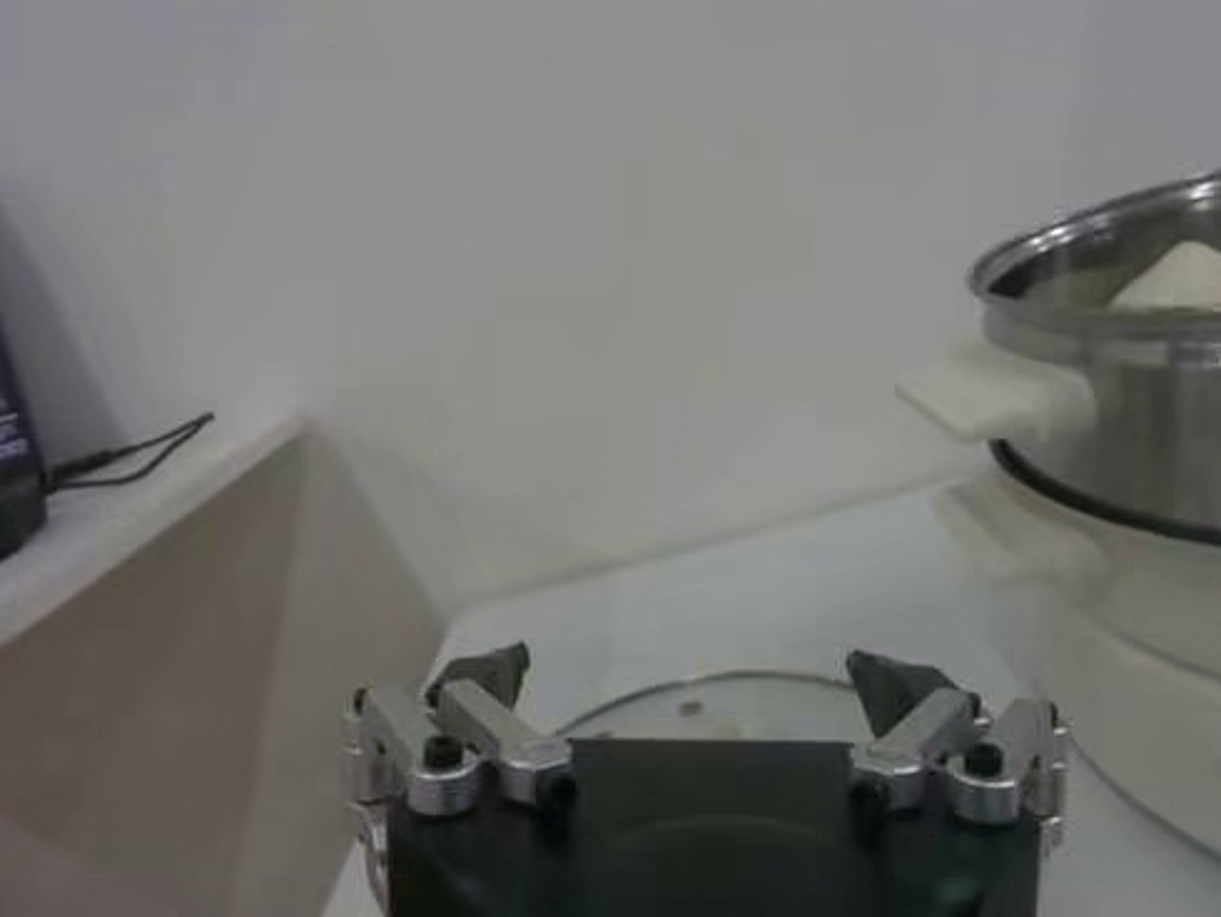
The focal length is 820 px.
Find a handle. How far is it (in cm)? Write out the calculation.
Pixel: (995, 397)
Edges: (898, 394), (1090, 387)
Apparent size = sqrt((1090 - 898)^2 + (394 - 387)^2) = 192 px
Actual size ≈ 7.1 cm
Distance = focal length * actual size / apparent size = 820 * 7.1 / 192 = 30.3 cm
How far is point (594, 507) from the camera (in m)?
0.683
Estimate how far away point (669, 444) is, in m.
0.665
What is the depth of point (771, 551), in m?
0.639
